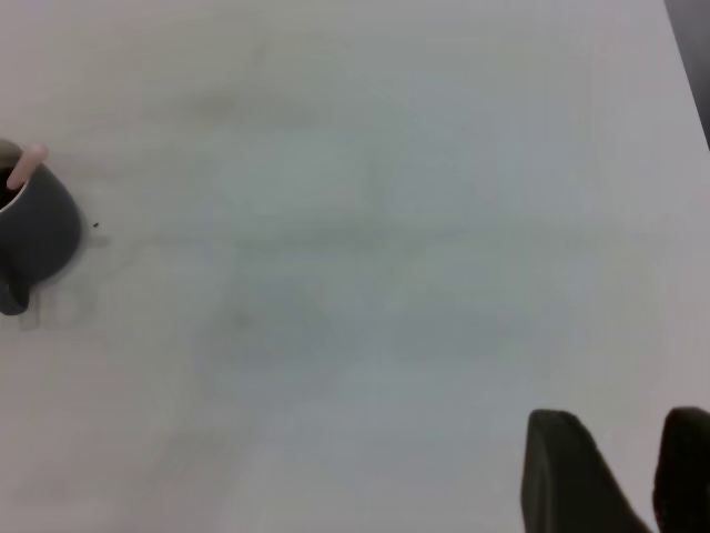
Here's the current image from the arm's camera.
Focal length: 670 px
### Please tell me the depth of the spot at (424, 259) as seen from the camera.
54.1 centimeters

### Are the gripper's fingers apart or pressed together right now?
The gripper is open, with a gap between its two fingers.

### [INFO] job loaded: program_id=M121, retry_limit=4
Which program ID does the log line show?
The program ID is M121.

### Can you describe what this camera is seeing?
The view looks down on a pale, mostly bare surface with soft, blurry reflections on it. A dark grey mug with a pinkish stick-like item poking out of it is partly visible at the left edge. Two dark gripper fingers reach in at the lower right.

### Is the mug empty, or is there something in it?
It isn't empty, as a pinkish stick-like item is poking out of it.

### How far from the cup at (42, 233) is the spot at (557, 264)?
39.3 centimeters

